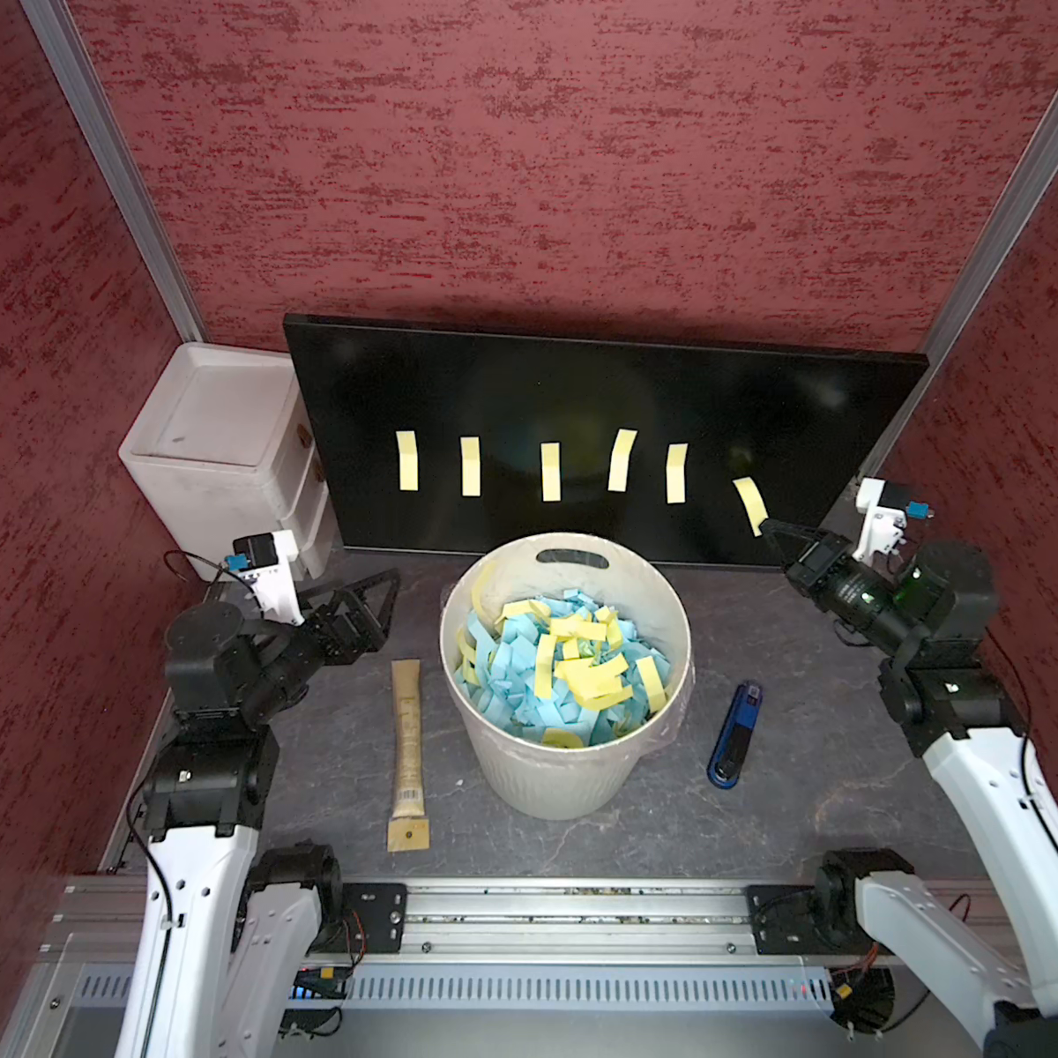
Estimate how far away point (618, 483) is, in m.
0.72
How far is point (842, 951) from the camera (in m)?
0.72
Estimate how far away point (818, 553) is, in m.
0.65
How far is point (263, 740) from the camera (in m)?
0.51
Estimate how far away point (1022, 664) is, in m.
0.87
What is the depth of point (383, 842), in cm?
80.7
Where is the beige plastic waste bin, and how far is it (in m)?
(541, 780), 0.687 m
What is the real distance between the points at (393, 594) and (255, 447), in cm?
41.4
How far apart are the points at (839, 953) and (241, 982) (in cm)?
63.0
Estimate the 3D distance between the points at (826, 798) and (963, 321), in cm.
75.0
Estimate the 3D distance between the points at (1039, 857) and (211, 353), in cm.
116.4
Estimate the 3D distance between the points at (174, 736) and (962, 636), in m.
0.65
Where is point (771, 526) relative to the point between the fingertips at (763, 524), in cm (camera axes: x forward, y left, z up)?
-0.9, -0.5, -0.3
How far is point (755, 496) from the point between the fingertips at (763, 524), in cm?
3.4
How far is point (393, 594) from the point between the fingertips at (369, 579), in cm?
5.8
